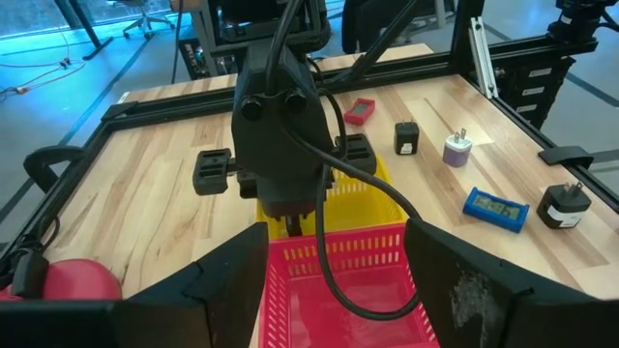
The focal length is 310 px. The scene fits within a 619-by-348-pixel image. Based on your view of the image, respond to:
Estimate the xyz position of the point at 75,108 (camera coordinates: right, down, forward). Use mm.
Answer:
(-2082, -603, 2737)

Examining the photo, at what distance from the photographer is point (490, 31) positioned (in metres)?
2.682

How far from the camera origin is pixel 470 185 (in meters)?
0.410

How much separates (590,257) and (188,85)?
0.779 metres

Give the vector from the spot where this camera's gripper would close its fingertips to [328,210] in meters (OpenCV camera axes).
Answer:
(0.012, 0.024, 0.297)

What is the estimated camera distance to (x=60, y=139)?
7.736 feet

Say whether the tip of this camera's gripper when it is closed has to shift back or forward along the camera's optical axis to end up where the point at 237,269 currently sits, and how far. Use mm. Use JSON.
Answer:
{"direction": "back", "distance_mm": 37}

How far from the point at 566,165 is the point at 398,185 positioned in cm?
22.5

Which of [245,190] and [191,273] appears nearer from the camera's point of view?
[191,273]

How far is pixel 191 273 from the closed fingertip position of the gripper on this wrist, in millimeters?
55

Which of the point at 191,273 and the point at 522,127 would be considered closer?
the point at 191,273

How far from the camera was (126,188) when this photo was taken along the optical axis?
0.494 metres

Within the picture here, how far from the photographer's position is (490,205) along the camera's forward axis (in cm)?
36.6

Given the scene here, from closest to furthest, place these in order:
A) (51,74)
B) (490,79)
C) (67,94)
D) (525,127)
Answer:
(525,127) < (490,79) < (67,94) < (51,74)

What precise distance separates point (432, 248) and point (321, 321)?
0.248 metres

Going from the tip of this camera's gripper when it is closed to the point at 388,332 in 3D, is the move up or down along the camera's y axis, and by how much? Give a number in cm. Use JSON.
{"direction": "down", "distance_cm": 12.4}

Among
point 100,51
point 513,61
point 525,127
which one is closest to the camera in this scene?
point 525,127

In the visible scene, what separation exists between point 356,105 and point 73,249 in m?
0.485

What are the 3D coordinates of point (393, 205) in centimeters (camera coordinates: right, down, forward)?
(9.0, 3.1, 34.4)

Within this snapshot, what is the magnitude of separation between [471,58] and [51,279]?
0.746 m

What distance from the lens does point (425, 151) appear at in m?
0.472

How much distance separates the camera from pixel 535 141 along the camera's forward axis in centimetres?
46.1

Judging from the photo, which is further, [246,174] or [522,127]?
[522,127]

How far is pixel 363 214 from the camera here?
1.292ft

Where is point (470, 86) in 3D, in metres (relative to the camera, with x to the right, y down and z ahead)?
(0.306, -0.174, 0.598)

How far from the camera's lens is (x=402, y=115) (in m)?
0.552

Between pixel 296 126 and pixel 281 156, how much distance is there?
23 millimetres
